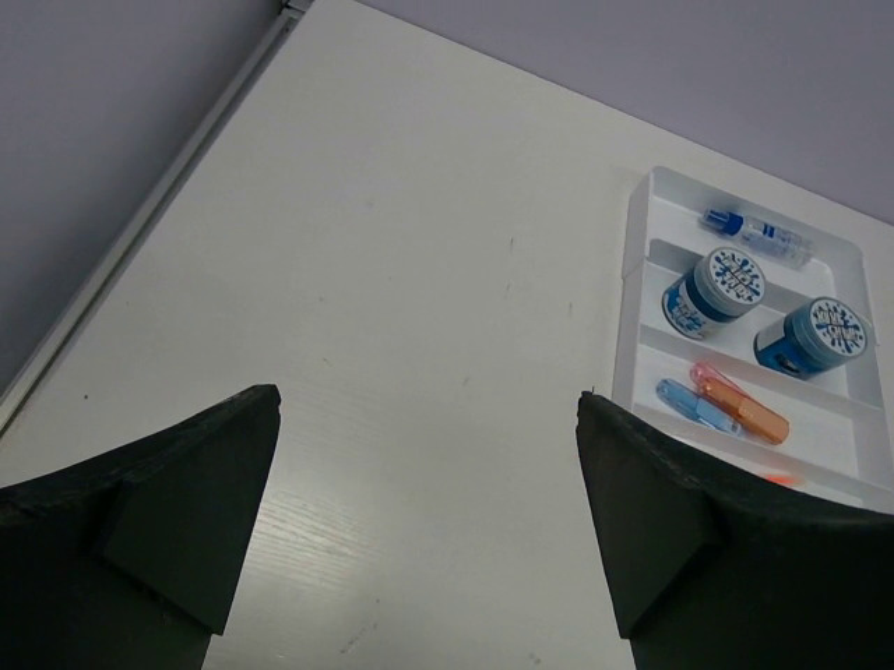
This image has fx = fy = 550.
Q1. Is the fingertip distance to the orange pen near (718, 390) shorter than 80 cm? True or false?
A1. true

